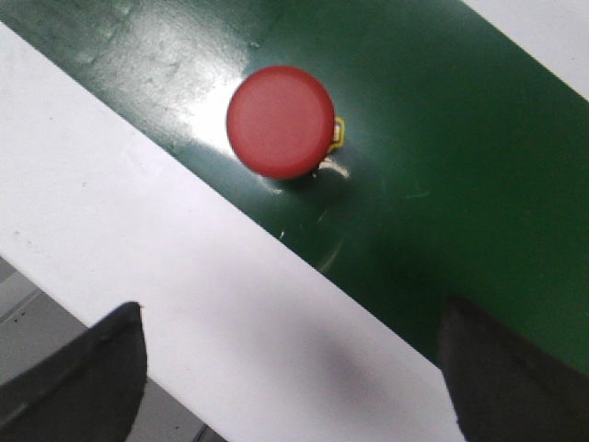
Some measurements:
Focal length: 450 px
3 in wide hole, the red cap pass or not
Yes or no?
Yes.

